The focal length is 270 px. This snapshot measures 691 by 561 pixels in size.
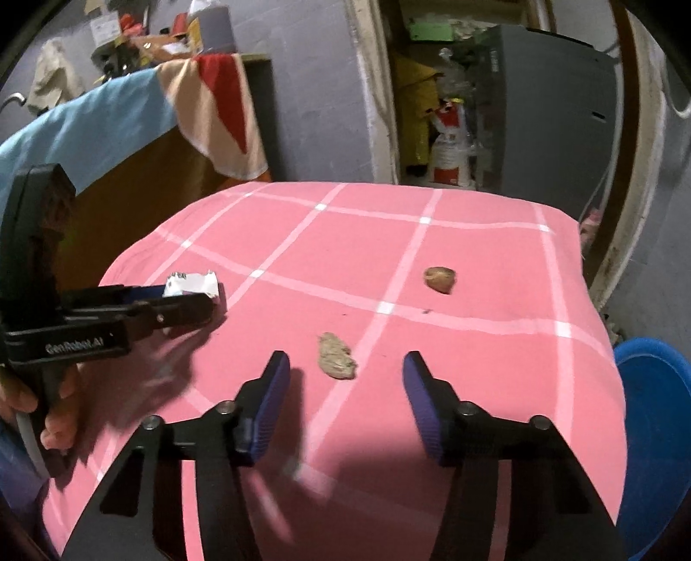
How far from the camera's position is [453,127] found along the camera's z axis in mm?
1118

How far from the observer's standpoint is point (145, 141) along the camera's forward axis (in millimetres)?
254

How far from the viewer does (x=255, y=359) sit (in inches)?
5.55

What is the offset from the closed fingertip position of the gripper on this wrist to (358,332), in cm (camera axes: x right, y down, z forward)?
(0.7, -1.1, 1.7)

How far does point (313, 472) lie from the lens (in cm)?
8.9

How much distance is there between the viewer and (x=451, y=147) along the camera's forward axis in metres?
1.196

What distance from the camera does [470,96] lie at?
1.008 meters

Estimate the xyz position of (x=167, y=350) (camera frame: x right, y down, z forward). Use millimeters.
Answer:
(-121, 43, 150)

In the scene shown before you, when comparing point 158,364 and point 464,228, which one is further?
point 464,228

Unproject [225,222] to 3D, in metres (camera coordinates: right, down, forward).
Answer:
(-0.125, -0.069, 0.257)

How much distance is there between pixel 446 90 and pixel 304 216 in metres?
1.444

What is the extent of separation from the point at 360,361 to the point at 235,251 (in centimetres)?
15.9

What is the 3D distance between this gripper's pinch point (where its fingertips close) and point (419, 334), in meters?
0.042

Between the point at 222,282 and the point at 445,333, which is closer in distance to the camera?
the point at 445,333

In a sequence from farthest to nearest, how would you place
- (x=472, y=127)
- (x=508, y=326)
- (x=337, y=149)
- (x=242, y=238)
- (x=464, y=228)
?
(x=472, y=127), (x=337, y=149), (x=242, y=238), (x=464, y=228), (x=508, y=326)

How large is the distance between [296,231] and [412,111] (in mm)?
1351

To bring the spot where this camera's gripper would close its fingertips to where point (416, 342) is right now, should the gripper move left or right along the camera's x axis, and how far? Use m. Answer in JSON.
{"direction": "right", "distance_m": 0.037}

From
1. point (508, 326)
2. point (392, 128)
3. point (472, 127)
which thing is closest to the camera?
point (508, 326)

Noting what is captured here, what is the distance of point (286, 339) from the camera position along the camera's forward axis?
0.150 m

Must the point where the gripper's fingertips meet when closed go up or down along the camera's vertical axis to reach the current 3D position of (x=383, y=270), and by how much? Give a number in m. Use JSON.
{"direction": "up", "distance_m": 0.048}

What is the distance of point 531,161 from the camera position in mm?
672

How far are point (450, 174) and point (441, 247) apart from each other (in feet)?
4.460

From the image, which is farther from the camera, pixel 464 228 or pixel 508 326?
pixel 464 228

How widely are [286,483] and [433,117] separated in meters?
1.536

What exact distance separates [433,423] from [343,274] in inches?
4.99

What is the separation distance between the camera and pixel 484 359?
0.112 metres

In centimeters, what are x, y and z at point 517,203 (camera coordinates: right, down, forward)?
(16.6, -8.0, 20.3)
